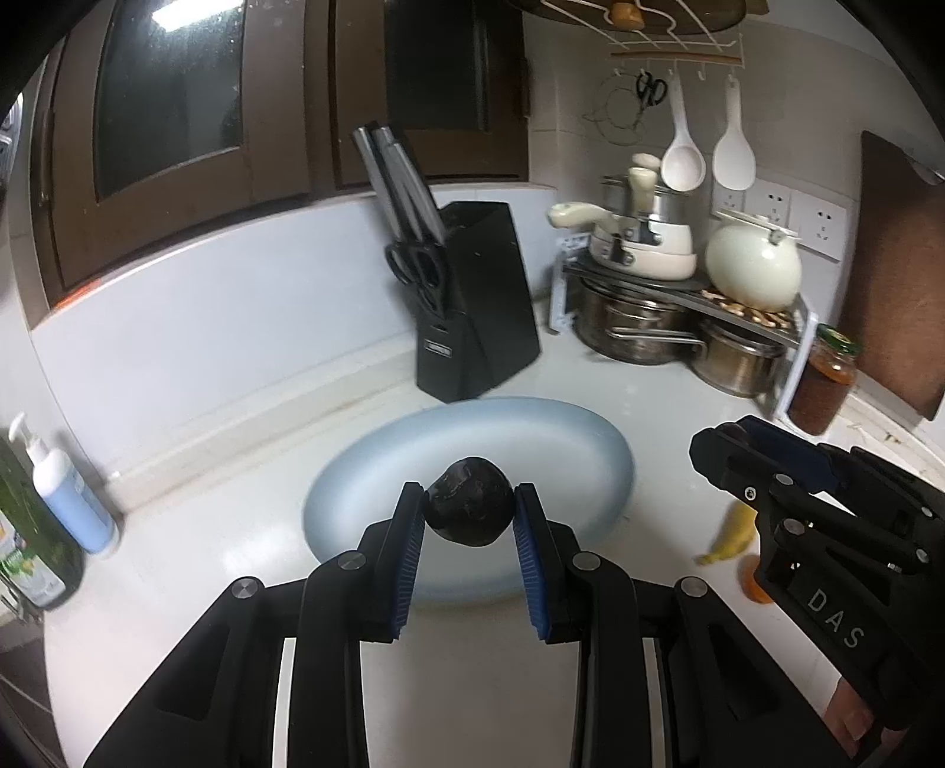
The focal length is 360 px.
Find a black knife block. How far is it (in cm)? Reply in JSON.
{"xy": [472, 330], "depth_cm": 39.4}
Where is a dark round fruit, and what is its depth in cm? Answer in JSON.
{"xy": [469, 509], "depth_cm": 10.8}
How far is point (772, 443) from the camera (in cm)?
11.4
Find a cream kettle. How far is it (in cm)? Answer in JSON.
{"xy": [753, 272], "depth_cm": 34.7}
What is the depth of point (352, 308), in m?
0.412
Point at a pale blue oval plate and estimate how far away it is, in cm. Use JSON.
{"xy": [531, 448], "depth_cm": 36.8}
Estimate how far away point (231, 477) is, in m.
0.345
